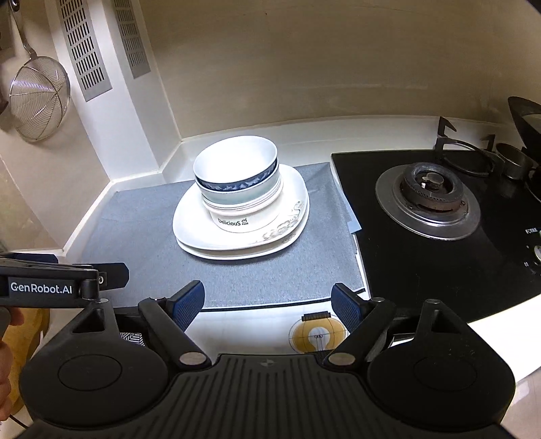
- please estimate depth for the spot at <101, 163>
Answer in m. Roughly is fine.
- ~0.49 m
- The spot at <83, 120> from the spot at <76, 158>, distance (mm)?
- ~86 mm
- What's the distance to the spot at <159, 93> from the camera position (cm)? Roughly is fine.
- ~48 cm
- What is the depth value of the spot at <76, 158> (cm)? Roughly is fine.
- ~40 cm
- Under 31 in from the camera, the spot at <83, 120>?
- yes
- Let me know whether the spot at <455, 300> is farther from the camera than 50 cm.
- no
